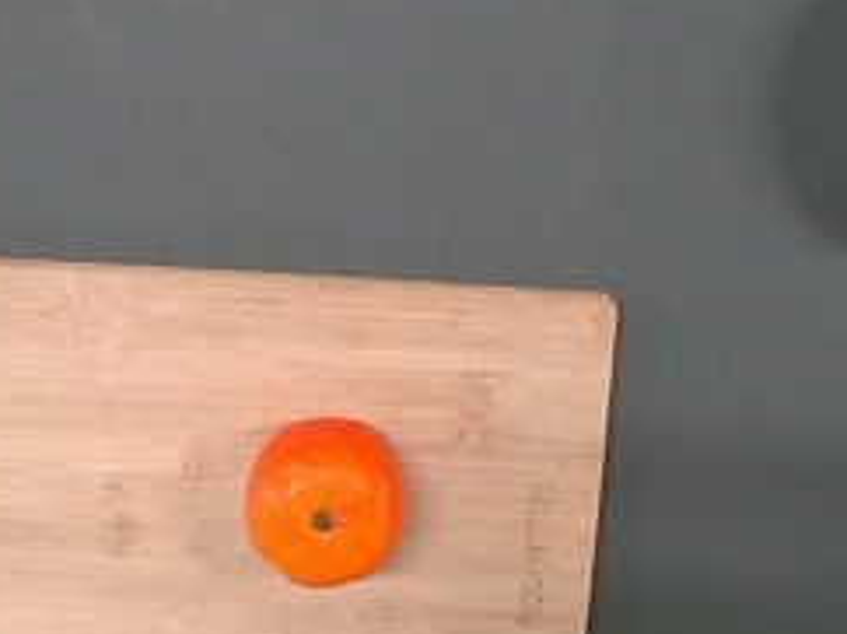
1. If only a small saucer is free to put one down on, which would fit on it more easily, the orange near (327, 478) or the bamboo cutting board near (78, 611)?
the orange
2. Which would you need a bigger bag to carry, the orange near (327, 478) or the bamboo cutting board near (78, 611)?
the bamboo cutting board
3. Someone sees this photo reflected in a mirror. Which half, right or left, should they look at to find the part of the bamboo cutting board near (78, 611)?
right
